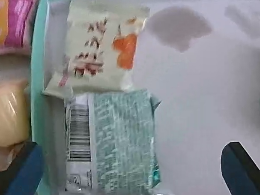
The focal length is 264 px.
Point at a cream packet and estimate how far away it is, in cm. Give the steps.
Location: (102, 46)
Edges: (65, 44), (133, 59)
Size in pixels = sqrt((133 - 65)**2 + (59 - 44)**2) = 70 px
Real size ~ 5.2 cm
Distance = focal length * real size / size in pixels = 264 * 5.2 / 70 = 19.6 cm
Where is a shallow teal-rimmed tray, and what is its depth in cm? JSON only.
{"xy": [38, 81], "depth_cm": 17.0}
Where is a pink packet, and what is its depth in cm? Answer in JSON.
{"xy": [16, 8], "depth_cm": 18.6}
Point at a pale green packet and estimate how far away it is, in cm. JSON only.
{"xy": [115, 145], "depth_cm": 14.7}
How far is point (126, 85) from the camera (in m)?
0.178
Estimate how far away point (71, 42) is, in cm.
19.0
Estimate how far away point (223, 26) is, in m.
0.228
